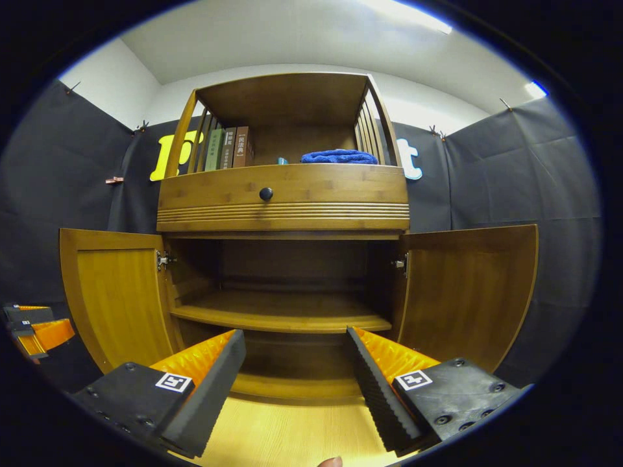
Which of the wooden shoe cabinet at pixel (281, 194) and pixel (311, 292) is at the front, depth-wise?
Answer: wooden shoe cabinet at pixel (281, 194)
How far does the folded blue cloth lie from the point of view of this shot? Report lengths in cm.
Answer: 48.6
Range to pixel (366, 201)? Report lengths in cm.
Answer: 38.5
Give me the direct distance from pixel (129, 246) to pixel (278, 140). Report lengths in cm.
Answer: 71.9
